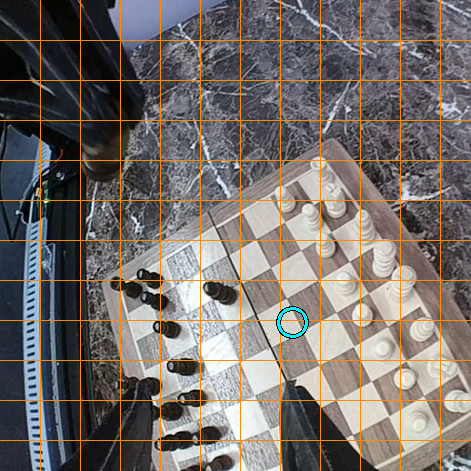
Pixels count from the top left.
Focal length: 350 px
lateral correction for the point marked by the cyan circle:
Right
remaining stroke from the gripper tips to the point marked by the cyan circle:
149 millimeters
